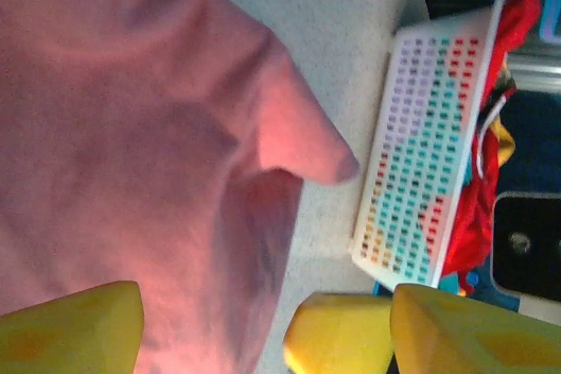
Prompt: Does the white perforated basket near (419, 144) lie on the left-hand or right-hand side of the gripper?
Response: right

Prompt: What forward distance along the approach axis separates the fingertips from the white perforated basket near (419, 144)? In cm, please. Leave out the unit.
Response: 32.0

